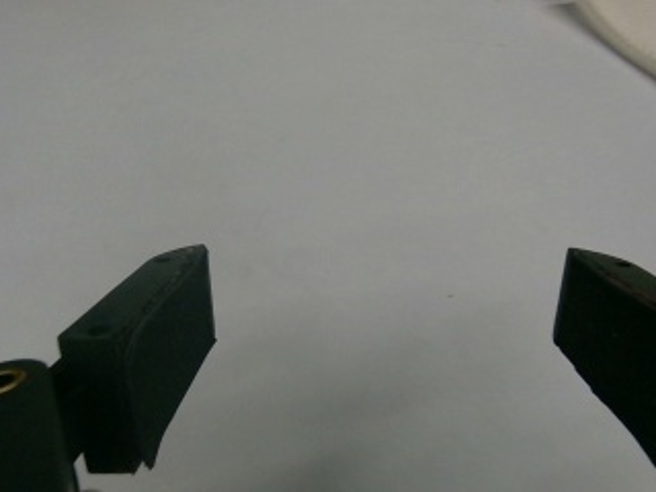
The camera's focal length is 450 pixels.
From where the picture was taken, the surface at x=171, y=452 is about 5.4 in away.
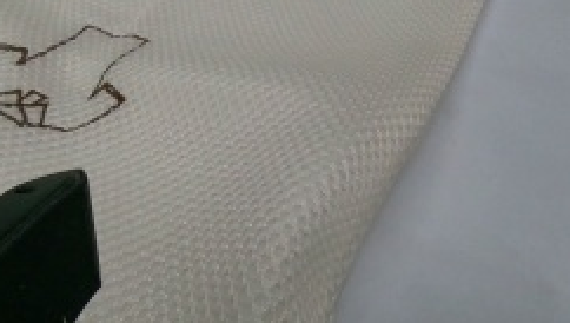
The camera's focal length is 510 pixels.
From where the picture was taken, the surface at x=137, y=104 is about 9.6 in away.
